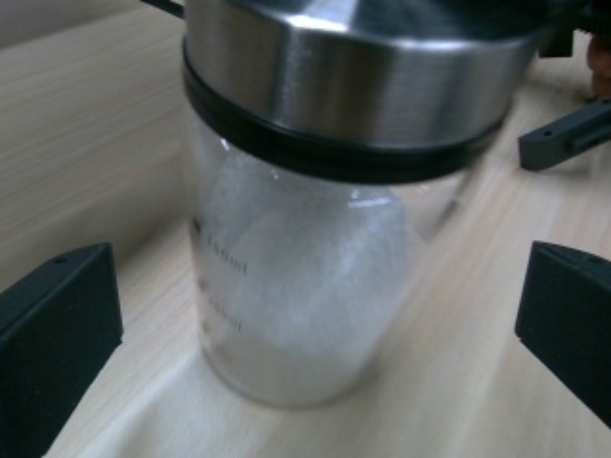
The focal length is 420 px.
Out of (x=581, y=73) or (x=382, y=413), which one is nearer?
(x=382, y=413)

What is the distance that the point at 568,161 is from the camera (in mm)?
282

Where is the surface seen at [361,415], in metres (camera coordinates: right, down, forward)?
(0.021, 0.069, 0.154)

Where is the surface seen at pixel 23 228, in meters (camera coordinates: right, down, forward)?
(-0.143, 0.000, 0.200)

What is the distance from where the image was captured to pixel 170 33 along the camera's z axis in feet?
1.237

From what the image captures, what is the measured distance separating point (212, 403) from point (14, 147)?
0.207m

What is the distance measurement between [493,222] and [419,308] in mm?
77

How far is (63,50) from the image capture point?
0.338 m

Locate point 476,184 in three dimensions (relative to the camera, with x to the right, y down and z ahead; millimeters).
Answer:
(101, -27, 254)

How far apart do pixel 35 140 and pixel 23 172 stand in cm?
3.3

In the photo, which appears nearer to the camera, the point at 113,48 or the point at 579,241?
the point at 579,241

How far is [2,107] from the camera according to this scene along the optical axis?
272 millimetres

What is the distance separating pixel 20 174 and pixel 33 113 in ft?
0.222

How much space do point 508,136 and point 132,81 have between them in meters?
0.280

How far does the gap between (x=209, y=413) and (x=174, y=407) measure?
0.042 feet

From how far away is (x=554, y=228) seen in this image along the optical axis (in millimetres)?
234

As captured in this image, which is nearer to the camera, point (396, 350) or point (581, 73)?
point (396, 350)

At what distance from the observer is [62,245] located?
0.642 feet

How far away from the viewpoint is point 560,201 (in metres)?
0.251

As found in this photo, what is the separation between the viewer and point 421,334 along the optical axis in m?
0.179

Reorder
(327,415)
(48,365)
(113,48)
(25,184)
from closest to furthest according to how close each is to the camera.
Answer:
(48,365)
(327,415)
(25,184)
(113,48)

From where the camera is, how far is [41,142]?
0.820 feet

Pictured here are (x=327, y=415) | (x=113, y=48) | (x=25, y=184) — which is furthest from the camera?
(x=113, y=48)
